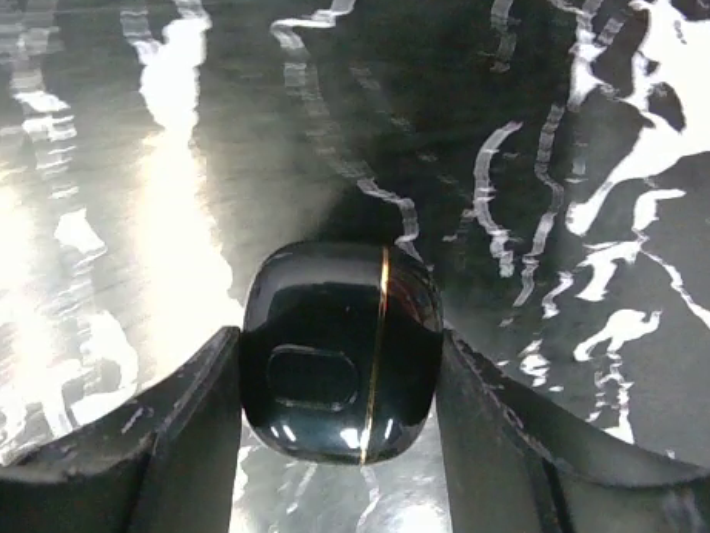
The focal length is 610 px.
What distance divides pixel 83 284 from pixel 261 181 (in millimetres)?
63

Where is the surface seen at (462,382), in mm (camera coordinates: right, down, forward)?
(19, 21, 107)

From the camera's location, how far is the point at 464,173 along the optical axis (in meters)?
0.157

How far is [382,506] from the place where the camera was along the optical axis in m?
0.194

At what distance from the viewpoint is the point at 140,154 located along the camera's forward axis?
16.2 centimetres

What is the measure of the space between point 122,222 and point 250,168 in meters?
0.041

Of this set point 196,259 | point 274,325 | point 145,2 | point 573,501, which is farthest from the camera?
point 196,259

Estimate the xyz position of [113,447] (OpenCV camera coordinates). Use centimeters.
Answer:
(-3.1, 2.3, 7.6)

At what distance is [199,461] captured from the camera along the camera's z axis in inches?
3.67

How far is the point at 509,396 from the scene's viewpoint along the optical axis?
0.316 ft

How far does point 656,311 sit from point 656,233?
0.074ft

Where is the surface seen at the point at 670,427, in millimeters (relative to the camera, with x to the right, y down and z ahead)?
(92, 47, 177)

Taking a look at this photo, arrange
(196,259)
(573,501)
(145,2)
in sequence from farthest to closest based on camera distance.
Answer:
(196,259)
(145,2)
(573,501)

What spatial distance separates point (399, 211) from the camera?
0.162 m

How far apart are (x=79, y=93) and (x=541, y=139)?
0.121 m

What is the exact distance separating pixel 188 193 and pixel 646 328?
0.432ft

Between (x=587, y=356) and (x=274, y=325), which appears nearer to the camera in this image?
(x=274, y=325)

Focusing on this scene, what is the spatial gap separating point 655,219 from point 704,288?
2.5 cm

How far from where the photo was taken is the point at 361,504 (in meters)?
0.195

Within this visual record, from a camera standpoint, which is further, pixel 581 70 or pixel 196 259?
pixel 196 259

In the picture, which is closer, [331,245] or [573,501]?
[573,501]

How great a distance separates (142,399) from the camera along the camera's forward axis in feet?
0.317

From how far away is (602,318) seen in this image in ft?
0.548
